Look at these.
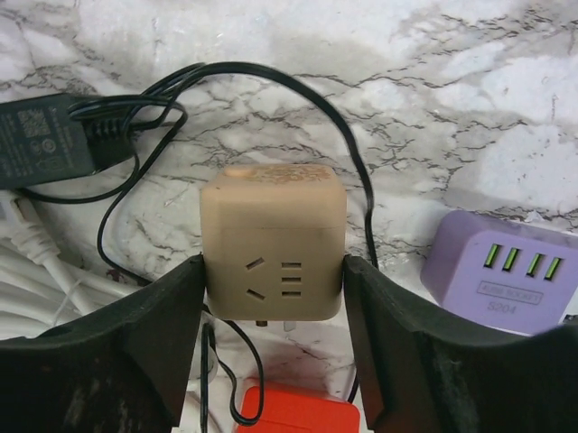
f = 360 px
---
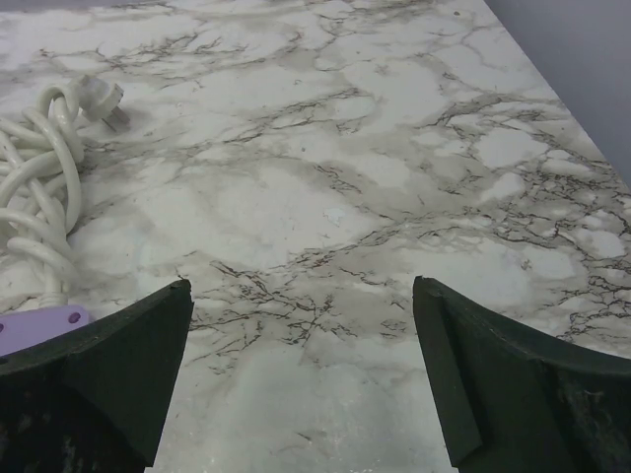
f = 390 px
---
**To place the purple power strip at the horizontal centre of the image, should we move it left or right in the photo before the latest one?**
Left

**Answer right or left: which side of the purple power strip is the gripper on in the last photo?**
Right

